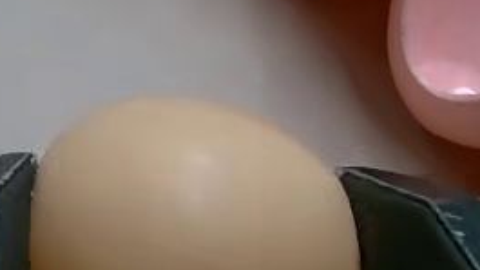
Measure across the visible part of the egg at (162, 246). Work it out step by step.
True size ≈ 4.1 cm
Opposite edges: (29, 246), (355, 246)
Size in the image = 355 − 29 = 326 px
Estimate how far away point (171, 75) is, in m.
0.14
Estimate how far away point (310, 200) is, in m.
0.09
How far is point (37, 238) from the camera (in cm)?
9.2
